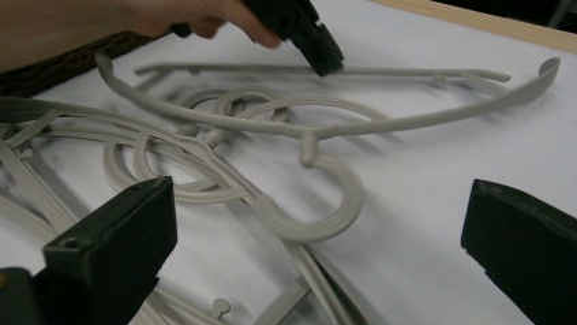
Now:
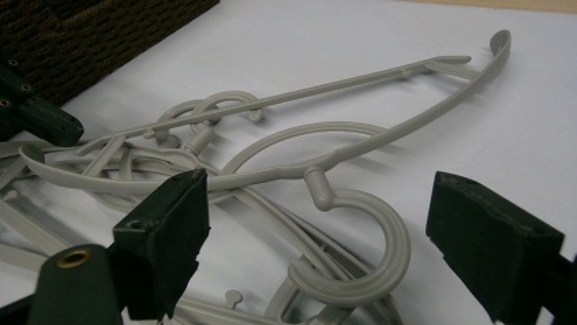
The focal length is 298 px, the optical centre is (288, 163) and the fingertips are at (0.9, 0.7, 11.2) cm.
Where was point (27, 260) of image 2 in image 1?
[27, 220]
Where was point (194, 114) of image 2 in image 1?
[218, 103]
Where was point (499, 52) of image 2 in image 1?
[544, 74]
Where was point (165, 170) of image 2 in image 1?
[178, 156]
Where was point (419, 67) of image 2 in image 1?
[454, 75]
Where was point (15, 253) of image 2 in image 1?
[17, 211]
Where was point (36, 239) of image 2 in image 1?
[37, 200]
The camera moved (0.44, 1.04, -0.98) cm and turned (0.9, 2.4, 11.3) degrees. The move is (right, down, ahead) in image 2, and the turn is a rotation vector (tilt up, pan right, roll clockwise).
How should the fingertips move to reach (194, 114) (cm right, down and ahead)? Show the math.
Same point in image 1: (218, 103)
Lens distortion: small
Without the rotation = (218, 103) rotated by (-0.9, -2.4, -11.3) degrees = (195, 123)
Parallax in y = 123 - 114 = 9 px, too small to triangulate
Depth ≈ 28.1 cm
Right of the camera = (x - centre x) × depth / focal length = (194 - 288) × 28.1 / 298 = -8.9 cm
Down from the camera = (y - centre y) × depth / focal length = (114 - 163) × 28.1 / 298 = -4.6 cm
Offset = (right, down, depth) - fingertips = (-8.9, -4.6, 28.1) - (0.9, 0.7, 11.2) = (-9.8, -5.3, 16.9) cm
Between the fingers? no
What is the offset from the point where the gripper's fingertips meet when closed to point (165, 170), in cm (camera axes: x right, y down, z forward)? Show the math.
Same point in image 1: (178, 156)
Lens distortion: small
Without the rotation = (178, 156) rotated by (-0.9, -2.4, -11.3) degrees = (165, 184)
Parallax in y = 184 - 170 = 14 px
Pixels from centre = 184 - 163 = 21 px
Depth = (focal length × move down - pixels from centre × move ahead) / parallax = (298 × 1.04 - 21 × (-0.98)) / 14 = (309.92 - (-20.58)) / 14 = 330.5 / 14 = 23.6 cm
Right of the camera = (x - centre x) × depth / focal length = (165 - 288) × 23.6 / 298 = -9.7 cm
Down from the camera = (y - centre y) × depth / focal length = (170 - 163) × 23.6 / 298 = 0.6 cm
Offset = (right, down, depth) - fingertips = (-9.7, 0.6, 23.6) - (0.9, 0.7, 11.2) = (-10.6, -0.1, 12.4) cm
Between the fingers? no
